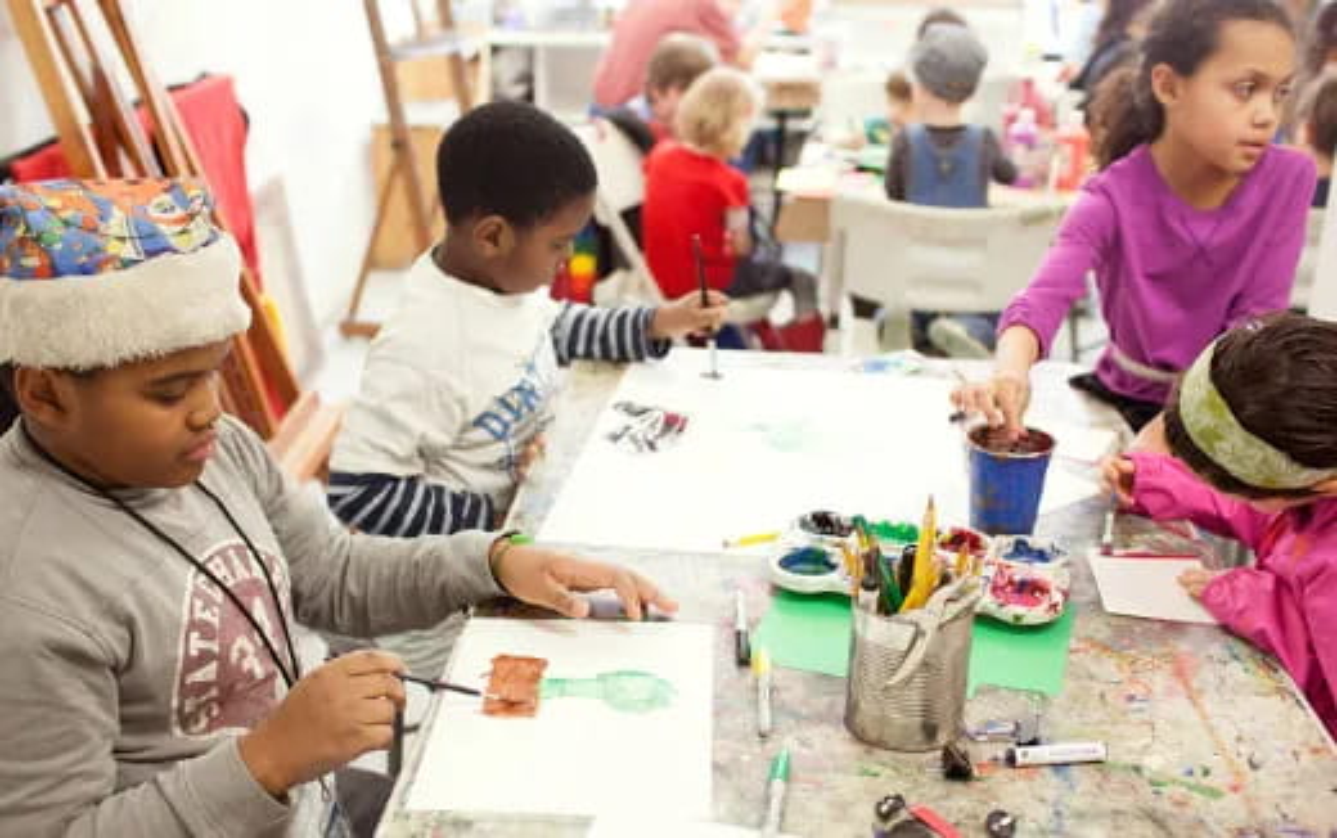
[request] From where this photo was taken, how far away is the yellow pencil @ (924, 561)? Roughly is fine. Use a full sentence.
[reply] The distance from the camera to the yellow pencil @ (924, 561) is 1.6 m.
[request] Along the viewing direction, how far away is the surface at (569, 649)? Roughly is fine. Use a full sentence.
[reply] From the lens, the surface at (569, 649) is about 1.7 m away.
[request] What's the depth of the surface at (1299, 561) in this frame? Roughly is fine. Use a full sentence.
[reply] Measured from the camera, the surface at (1299, 561) is 1.8 m away.
